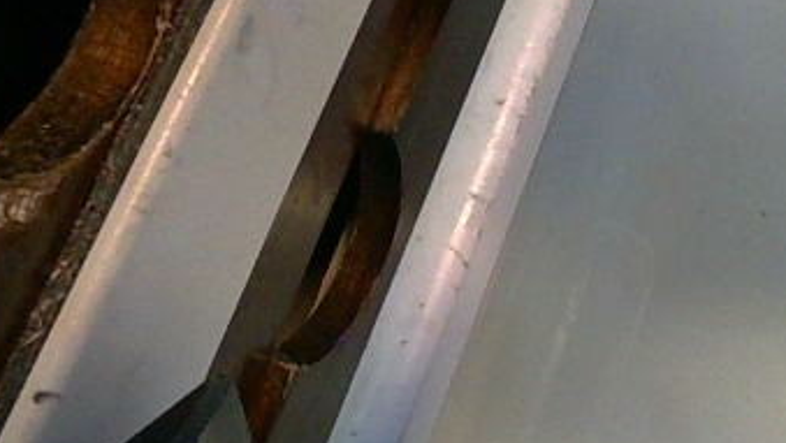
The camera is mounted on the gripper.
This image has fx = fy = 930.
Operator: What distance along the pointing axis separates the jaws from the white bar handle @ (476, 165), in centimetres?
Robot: ~1.1cm.
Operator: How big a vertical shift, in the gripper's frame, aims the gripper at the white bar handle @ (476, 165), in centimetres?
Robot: Up: 2.2cm.
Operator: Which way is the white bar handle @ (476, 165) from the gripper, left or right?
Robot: Left.
